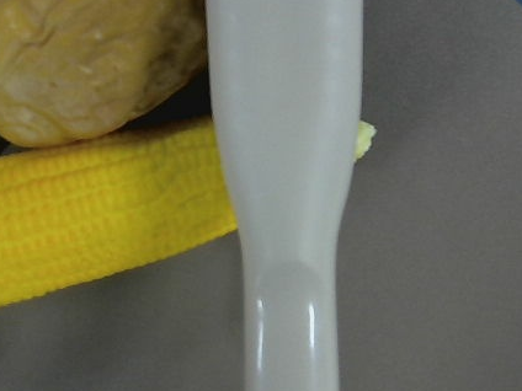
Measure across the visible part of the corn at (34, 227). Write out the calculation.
True size ≈ 4.6 cm
Endpoints: (14, 153), (51, 290)
Size in pixels = √((51 - 14)² + (290 - 153)²) = 142 px
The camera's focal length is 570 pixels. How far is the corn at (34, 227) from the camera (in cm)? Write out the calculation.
Depth = focal length · true size / size in pixels = 570 · 4.6 / 142 = 18.5 cm
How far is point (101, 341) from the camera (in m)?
0.229
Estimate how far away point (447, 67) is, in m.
0.220
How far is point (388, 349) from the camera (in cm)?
23.2
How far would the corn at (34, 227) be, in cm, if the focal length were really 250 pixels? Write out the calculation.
Depth = focal length · true size / size in pixels = 250 · 4.6 / 142 = 8.1 cm
